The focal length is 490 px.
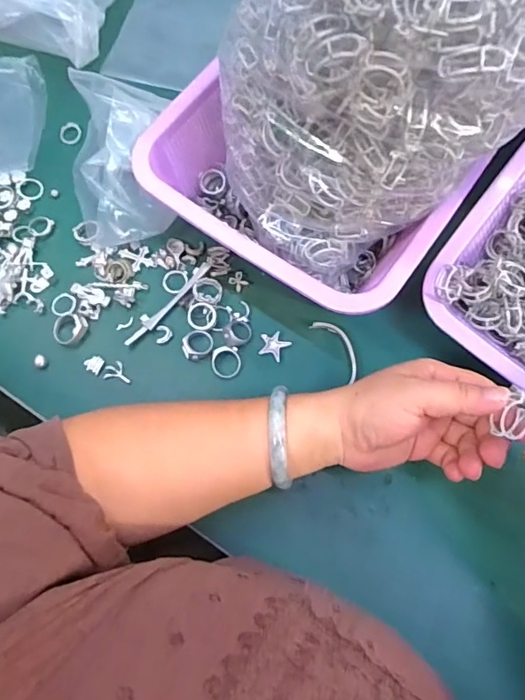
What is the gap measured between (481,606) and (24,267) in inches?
17.45

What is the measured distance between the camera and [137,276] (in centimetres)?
42.2

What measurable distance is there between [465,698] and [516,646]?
50mm

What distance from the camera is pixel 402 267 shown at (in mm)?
340

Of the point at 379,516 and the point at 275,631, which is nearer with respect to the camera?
the point at 275,631

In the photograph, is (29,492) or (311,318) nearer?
(29,492)

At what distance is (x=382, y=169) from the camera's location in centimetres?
28.1

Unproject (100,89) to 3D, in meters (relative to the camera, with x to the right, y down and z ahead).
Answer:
(-0.138, -0.222, 0.421)

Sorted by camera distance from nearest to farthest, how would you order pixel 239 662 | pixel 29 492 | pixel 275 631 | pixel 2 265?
pixel 239 662, pixel 275 631, pixel 29 492, pixel 2 265

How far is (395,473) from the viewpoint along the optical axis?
0.373m

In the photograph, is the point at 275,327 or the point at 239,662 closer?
the point at 239,662

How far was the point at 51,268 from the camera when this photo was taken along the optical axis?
0.422 m

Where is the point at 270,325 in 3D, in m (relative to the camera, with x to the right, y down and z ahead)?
(0.007, -0.020, 0.408)

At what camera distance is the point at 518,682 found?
1.092 feet

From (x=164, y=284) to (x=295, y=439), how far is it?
0.187 metres

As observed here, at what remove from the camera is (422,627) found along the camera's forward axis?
1.132ft

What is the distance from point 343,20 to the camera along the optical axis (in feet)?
0.755

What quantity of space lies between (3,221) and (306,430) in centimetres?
32.6

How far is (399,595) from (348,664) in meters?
0.119

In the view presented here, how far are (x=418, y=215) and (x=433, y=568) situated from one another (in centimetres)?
25.5

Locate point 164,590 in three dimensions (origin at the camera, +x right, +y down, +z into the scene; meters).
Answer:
(-0.050, 0.123, 0.252)

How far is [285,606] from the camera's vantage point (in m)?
0.262

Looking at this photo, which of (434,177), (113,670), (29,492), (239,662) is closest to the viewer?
(113,670)
